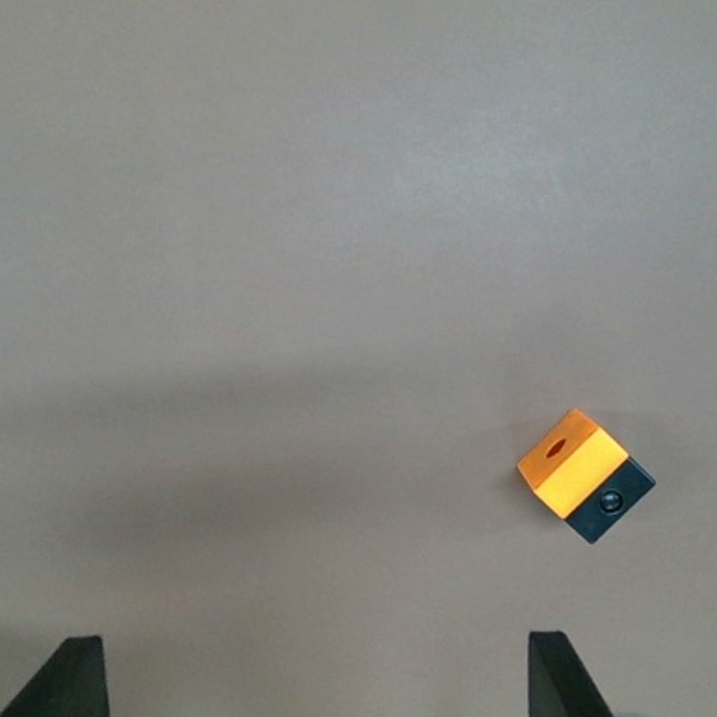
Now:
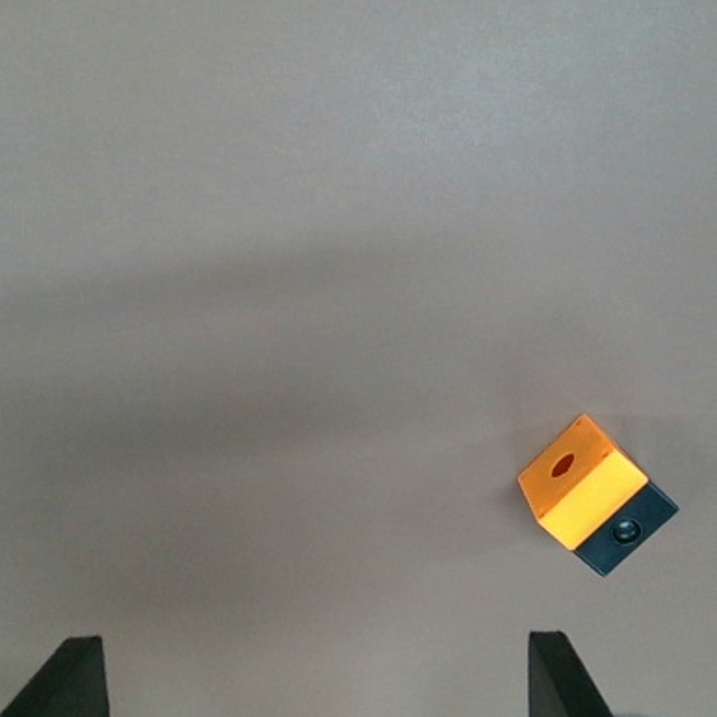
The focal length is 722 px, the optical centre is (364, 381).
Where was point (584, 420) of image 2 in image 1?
[574, 413]
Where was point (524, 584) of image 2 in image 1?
[523, 566]
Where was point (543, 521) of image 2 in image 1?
[538, 491]
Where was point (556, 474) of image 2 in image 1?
[550, 455]
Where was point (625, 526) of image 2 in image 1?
[610, 498]
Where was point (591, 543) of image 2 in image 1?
[580, 512]
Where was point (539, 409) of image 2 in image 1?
[536, 403]
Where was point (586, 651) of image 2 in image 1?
[579, 633]
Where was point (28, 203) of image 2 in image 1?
[111, 215]
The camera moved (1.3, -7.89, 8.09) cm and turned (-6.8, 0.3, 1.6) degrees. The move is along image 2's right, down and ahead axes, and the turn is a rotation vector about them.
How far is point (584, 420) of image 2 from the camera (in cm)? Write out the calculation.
Match in image 1: (574, 413)
Lens distortion: small
Without the rotation = (574, 413) rotated by (6.8, -0.3, -1.6) degrees = (570, 321)
Disparity in y = 321 - 420 = -99 px
Pixels from centre = 321 - 381 = -60 px
Depth = (focal length * move down - pixels from centre * move ahead) / disparity = (722 * (-7.89) - (-60) * 8.09) / (-99) = (-5696.58 - (-485.4)) / (-99) = -5211.18 / (-99) = 52.6 cm
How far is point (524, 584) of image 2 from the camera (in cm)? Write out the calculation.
Match in image 1: (523, 566)
Lens distortion: small
Without the rotation = (523, 566) rotated by (6.8, -0.3, -1.6) degrees = (519, 473)
Disparity in y = 473 - 584 = -111 px
Pixels from centre = 473 - 381 = 92 px
Depth = (focal length * move down - pixels from centre * move ahead) / disparity = (722 * (-7.89) - 92 * 8.09) / (-111) = (-5696.58 - 744.28) / (-111) = -6440.86 / (-111) = 58.0 cm
